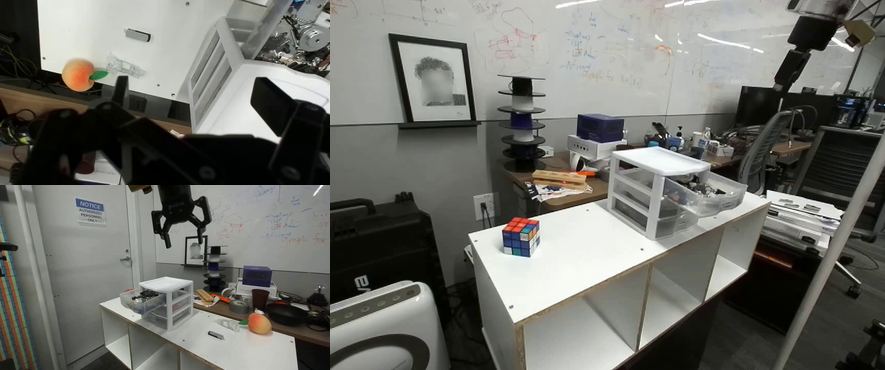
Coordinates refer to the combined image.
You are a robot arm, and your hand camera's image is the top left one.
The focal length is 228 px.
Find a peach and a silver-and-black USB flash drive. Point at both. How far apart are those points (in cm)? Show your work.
Peach: pixel (77, 75), depth ≈ 51.6 cm
Silver-and-black USB flash drive: pixel (138, 35), depth ≈ 50.8 cm
Difference across the image ≈ 16.4 cm
Depth difference = 51.6 - 50.8 = 0.8 cm
Straight-line distance = √(difference across the image² + depth difference²) = √(16.4² + 0.8²) = 16.4 cm
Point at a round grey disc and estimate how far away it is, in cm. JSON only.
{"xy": [316, 39], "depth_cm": 34.8}
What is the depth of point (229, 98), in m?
0.381
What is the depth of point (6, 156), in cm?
103.6
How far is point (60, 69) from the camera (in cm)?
58.7
